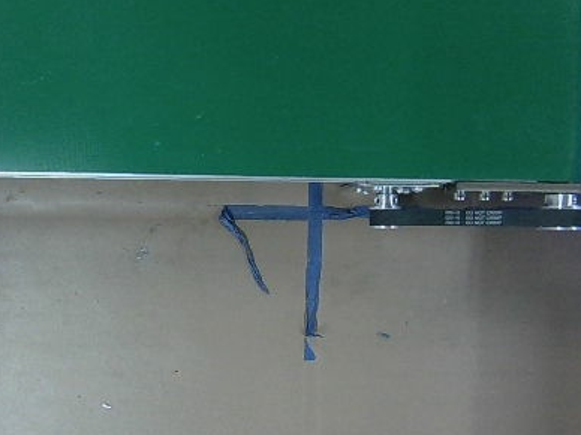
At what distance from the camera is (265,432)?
1.554 ft

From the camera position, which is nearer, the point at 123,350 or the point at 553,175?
the point at 553,175

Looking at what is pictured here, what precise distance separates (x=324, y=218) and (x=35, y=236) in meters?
0.197

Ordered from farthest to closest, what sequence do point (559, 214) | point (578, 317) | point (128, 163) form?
point (578, 317), point (559, 214), point (128, 163)

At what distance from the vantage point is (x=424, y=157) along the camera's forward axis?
0.418 m

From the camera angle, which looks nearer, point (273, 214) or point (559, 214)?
point (559, 214)

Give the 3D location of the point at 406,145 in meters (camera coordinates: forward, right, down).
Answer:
(0.417, 0.067, -0.041)

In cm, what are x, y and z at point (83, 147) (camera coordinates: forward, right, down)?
(39.7, -11.9, -4.1)

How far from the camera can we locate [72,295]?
18.22 inches

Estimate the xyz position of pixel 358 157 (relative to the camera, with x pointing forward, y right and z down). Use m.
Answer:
(0.414, 0.039, -0.034)

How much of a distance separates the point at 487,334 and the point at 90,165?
0.292 meters

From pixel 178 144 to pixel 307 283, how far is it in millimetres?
140

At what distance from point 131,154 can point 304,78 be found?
11.0 cm

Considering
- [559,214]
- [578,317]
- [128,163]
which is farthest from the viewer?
[578,317]

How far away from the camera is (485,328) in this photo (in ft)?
1.617

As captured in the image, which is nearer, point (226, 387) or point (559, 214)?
point (559, 214)

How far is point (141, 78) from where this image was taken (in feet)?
1.324

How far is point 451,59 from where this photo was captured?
1.390 feet

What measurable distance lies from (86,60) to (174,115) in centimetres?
6.0

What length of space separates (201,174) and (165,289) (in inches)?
4.12

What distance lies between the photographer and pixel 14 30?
397 mm

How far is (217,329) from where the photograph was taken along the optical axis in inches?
18.61

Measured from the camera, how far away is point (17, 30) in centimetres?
39.7
